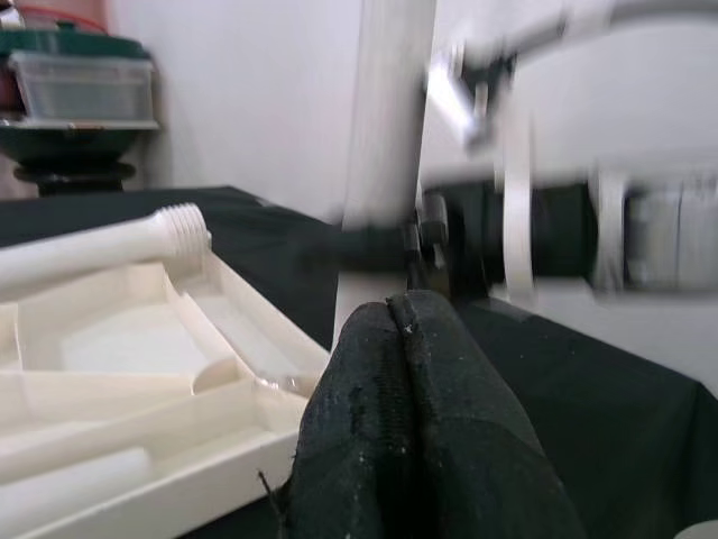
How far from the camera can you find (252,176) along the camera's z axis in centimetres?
85.6

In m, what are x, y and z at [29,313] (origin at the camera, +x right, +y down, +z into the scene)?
(-0.263, 0.039, 0.353)

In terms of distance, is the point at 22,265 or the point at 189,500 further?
the point at 22,265

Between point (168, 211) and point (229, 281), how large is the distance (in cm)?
9.2

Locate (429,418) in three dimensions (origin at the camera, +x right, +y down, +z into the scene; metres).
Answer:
(0.009, 0.021, 0.061)

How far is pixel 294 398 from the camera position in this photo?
0.25 metres

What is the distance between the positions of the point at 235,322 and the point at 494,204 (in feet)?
0.91

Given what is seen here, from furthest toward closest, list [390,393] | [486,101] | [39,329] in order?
[39,329]
[486,101]
[390,393]

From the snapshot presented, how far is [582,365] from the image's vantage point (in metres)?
0.39

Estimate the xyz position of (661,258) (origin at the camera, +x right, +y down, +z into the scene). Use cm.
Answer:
(11.6, -0.2, 17.5)

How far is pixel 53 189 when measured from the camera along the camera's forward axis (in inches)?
41.84

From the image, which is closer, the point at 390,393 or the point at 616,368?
the point at 390,393

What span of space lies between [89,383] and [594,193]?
0.29 meters

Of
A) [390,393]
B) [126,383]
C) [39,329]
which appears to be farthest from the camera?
[39,329]

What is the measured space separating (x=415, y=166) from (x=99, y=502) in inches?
8.11

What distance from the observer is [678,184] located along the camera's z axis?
16.9 cm

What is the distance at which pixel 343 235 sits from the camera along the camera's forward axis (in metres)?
0.21

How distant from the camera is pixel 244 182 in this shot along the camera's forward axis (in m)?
0.88

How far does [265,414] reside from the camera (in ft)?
0.89

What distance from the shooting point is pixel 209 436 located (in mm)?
258

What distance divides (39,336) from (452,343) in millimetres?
374

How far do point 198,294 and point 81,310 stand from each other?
9.7 centimetres

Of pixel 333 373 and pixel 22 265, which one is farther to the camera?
pixel 22 265
